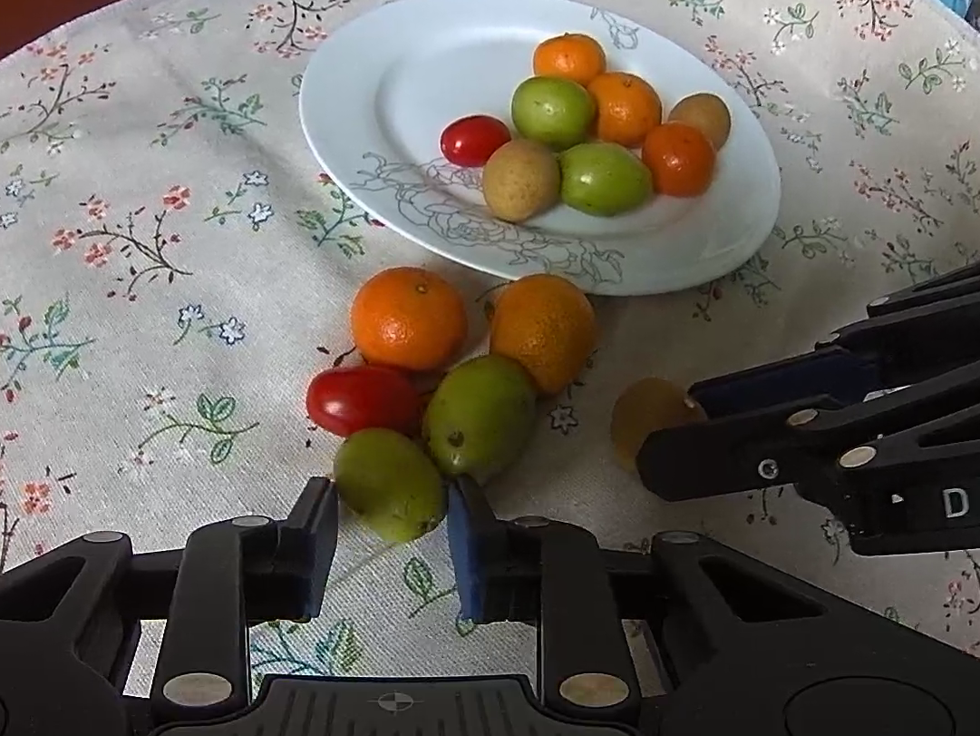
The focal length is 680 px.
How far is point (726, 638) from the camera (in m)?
0.065
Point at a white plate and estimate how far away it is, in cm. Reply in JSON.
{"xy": [398, 73], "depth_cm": 28.4}
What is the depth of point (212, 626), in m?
0.074
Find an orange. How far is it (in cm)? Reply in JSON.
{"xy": [408, 318], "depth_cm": 18.8}
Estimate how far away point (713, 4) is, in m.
0.362
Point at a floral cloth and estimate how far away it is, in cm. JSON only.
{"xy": [66, 306], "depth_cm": 21.0}
